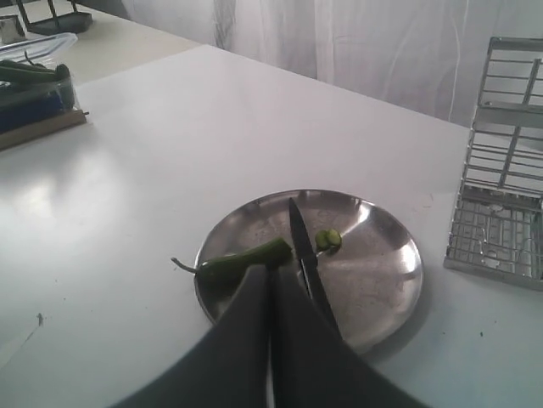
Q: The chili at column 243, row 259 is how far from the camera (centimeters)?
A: 46.9 centimeters
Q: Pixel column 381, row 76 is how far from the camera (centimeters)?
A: 100.3 centimeters
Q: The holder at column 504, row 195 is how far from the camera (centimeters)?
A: 55.3 centimeters
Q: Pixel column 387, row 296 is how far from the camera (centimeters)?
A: 43.8 centimeters
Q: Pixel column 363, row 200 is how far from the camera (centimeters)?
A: 54.3 centimeters
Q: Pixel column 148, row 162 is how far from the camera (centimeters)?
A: 73.3 centimeters
